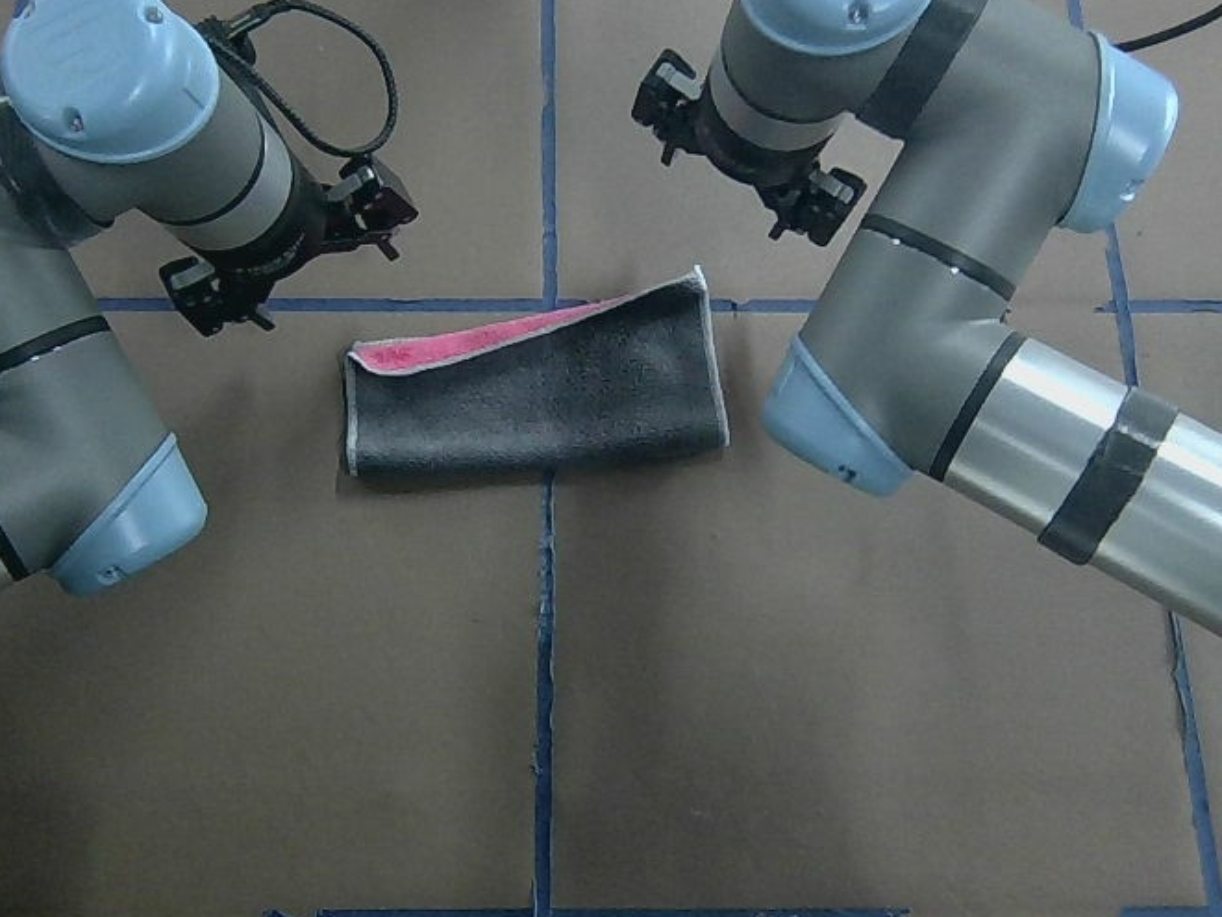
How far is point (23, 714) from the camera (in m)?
0.794
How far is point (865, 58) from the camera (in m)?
0.550
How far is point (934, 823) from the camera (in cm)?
78.1
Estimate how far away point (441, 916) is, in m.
0.758
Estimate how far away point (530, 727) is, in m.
0.792
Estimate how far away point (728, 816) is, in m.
0.780
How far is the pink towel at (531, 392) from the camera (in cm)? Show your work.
Real size ≈ 10.8 cm
Edges: (521, 314), (541, 470)
Size in pixels = √((541 - 521)² + (470 - 314)²) = 157 px
Focal length ≈ 1290 px
Depth = focal length · real size / size in pixels = 1290 · 10.8 / 157 = 88.7 cm
